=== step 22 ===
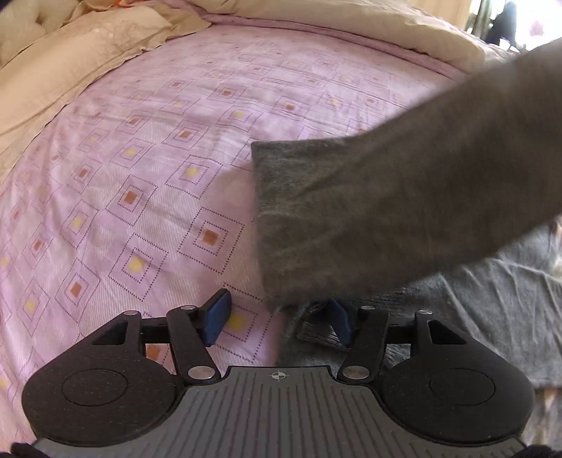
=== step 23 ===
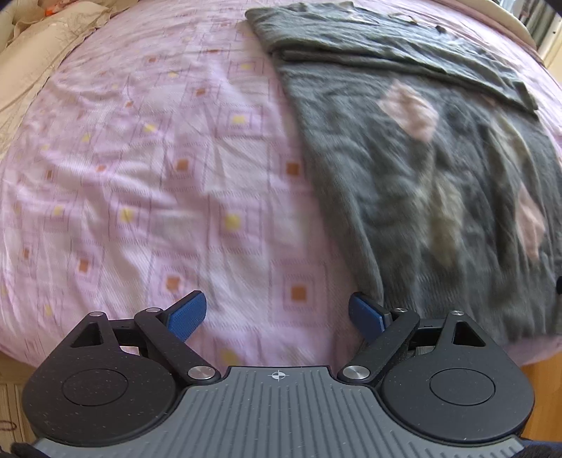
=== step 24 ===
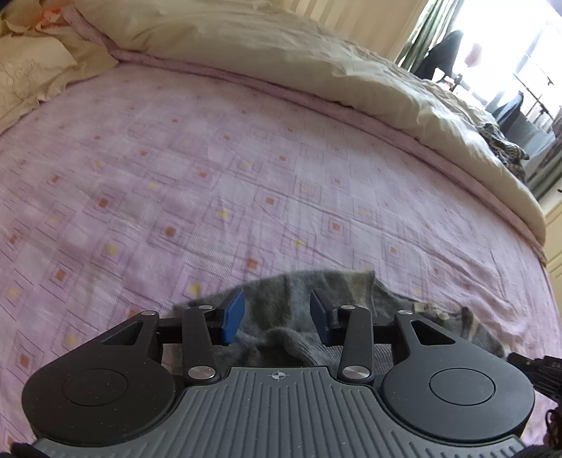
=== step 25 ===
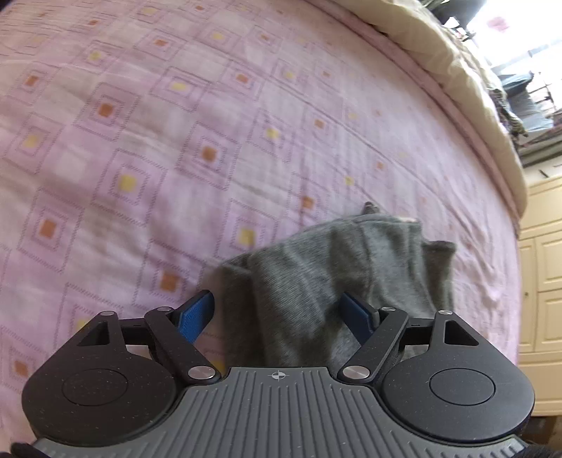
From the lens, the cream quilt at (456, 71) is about 15.0 in away.
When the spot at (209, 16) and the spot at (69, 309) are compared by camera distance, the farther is the spot at (209, 16).
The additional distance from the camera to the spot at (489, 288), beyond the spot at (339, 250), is 8.8 in.
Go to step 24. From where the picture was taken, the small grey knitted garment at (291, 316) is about 8.2 in away.
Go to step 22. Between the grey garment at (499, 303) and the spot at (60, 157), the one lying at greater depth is the spot at (60, 157).
